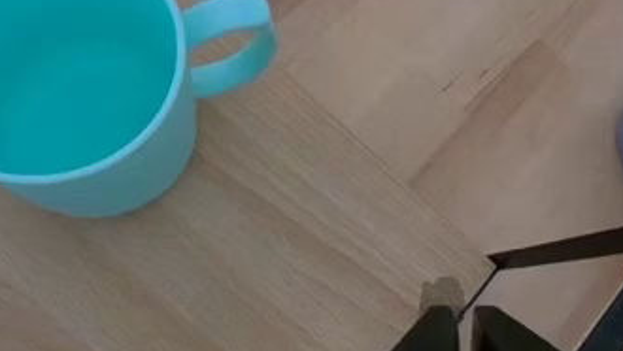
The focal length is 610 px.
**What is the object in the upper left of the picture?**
It is a light blue mug with a handle.

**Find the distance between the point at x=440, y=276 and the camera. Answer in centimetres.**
approx. 29.7 centimeters

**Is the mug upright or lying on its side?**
upright

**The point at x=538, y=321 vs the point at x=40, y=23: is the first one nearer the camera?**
no

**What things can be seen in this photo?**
a mug, a wooden surface, dark gripper fingers

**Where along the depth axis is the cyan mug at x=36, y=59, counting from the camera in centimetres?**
approx. 27.5 centimeters

